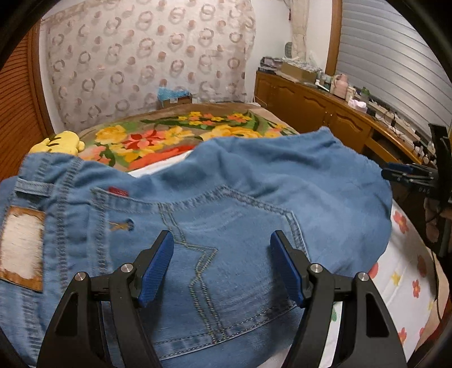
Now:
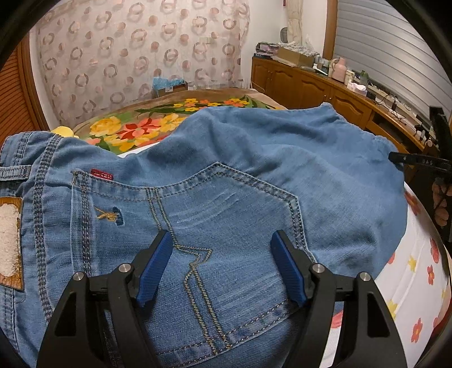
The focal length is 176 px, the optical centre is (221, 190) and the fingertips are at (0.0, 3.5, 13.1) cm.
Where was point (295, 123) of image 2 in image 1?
[293, 152]
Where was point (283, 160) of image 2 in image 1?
[280, 186]
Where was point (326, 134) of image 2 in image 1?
[321, 161]
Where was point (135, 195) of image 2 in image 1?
[148, 209]
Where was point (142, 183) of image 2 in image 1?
[154, 199]
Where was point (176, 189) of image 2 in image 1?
[185, 204]
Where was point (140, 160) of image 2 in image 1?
[154, 181]
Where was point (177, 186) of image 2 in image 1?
[186, 202]
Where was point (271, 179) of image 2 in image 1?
[270, 200]
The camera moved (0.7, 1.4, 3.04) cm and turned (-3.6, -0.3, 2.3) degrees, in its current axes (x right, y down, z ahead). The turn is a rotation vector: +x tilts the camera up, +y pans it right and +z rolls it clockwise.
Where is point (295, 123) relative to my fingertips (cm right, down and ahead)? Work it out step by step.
Same point in image 1: (293, 152)
Lens distortion: too large to triangulate
Estimated depth ≈ 20.6 cm
Right of the camera ≈ 9.8 cm
Down from the camera ≈ -8.8 cm
From the fingertips = (right, down, depth) − fingertips = (9.8, -8.8, 20.6) − (0.0, 3.5, 13.1) = (9.8, -12.3, 7.5) cm
Would the fingertips close on that exact spot? no
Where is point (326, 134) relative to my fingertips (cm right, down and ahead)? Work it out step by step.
Same point in image 1: (321, 161)
Lens distortion: too large to triangulate
Estimated depth ≈ 22.1 cm
Right of the camera ≈ 16.0 cm
Down from the camera ≈ -8.4 cm
From the fingertips = (right, down, depth) − fingertips = (16.0, -8.4, 22.1) − (0.0, 3.5, 13.1) = (16.0, -11.9, 9.0) cm
Would the fingertips close on that exact spot? no
